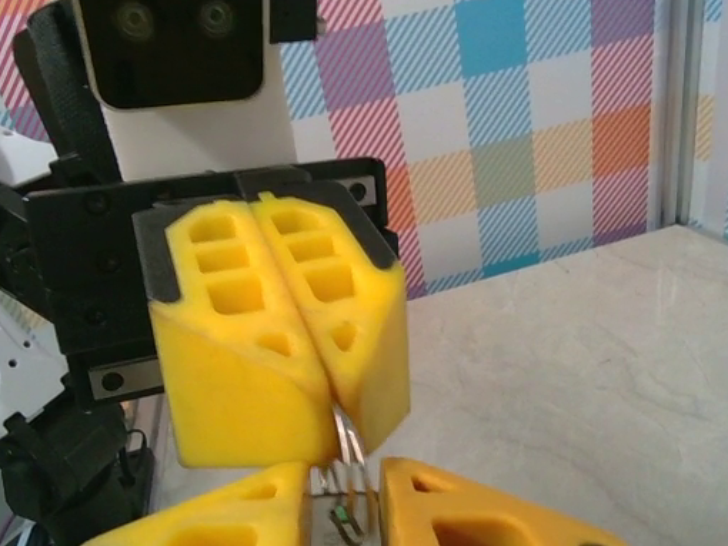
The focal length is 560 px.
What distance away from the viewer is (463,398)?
54.7 centimetres

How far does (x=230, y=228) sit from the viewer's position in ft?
0.410

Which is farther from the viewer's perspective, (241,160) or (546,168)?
(546,168)

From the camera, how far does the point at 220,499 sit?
75 millimetres

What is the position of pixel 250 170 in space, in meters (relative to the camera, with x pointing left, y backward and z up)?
(0.031, -0.152, 0.028)

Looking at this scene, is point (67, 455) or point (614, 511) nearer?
point (67, 455)

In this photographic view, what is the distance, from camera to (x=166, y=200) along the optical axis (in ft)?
0.469

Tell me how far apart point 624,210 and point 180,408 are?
856 millimetres

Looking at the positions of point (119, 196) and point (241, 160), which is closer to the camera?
point (119, 196)

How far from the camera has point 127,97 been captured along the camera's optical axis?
0.443 feet

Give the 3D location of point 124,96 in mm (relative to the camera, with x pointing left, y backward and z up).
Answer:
(59, -135, 43)

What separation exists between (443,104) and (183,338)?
668 millimetres

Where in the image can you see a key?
[343, 521]

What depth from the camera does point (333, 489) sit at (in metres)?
0.091

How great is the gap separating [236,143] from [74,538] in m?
0.389

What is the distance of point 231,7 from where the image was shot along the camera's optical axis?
0.426 ft

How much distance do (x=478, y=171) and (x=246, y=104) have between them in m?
0.643

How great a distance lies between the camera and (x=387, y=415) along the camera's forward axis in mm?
100
